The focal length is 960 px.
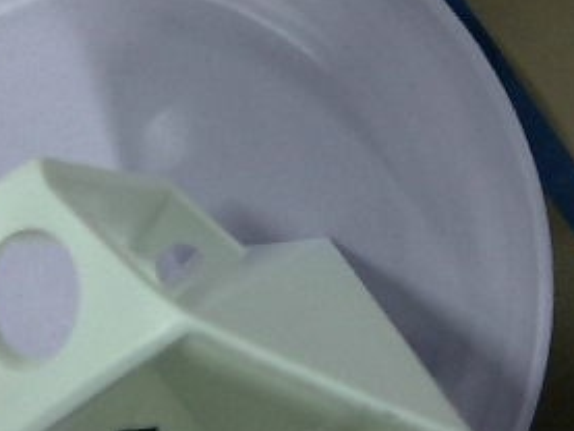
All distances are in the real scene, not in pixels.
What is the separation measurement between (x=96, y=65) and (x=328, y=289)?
7.9 centimetres

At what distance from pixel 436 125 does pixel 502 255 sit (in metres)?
0.03

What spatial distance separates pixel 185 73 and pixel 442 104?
2.47 inches

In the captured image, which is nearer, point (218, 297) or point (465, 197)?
point (218, 297)

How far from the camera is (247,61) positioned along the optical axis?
230mm

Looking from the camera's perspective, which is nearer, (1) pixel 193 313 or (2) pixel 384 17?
(1) pixel 193 313

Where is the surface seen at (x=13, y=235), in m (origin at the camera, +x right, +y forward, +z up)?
(-0.045, 0.159, -0.003)

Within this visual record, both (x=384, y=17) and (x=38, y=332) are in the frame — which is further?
(x=38, y=332)

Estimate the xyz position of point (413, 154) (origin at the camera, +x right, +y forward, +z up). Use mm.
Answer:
(30, 229, 15)

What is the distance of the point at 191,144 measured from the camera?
0.775ft

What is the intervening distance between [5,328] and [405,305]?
0.10m

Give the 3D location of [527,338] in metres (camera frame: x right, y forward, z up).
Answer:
(0.054, 0.218, -0.028)

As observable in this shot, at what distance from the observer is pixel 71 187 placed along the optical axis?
0.17m

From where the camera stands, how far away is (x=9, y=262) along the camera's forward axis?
0.24 meters

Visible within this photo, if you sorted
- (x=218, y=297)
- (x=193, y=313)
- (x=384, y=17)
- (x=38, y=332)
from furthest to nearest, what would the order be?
(x=38, y=332) → (x=384, y=17) → (x=218, y=297) → (x=193, y=313)

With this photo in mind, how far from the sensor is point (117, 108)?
0.772 ft

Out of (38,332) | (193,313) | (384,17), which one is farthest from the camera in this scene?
(38,332)

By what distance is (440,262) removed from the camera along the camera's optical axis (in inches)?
9.19

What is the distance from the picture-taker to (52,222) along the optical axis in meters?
0.15

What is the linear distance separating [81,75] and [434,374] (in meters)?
0.11

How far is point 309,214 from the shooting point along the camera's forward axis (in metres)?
0.24

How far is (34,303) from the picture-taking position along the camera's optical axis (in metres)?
0.25

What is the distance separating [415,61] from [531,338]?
0.223 feet
